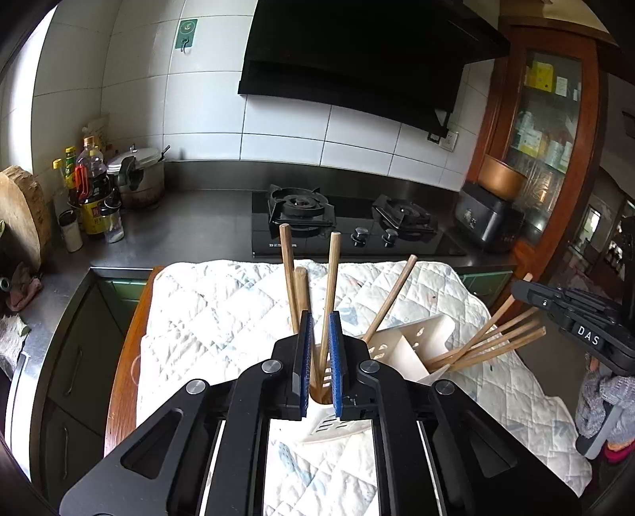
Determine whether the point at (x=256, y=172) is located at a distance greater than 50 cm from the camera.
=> yep
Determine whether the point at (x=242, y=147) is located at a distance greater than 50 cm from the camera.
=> yep
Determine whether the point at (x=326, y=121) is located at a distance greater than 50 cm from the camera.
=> yep
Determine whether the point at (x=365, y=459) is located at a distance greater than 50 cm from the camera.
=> nope
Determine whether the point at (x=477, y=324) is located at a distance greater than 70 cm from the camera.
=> nope
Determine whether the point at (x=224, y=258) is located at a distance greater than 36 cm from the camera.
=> yep
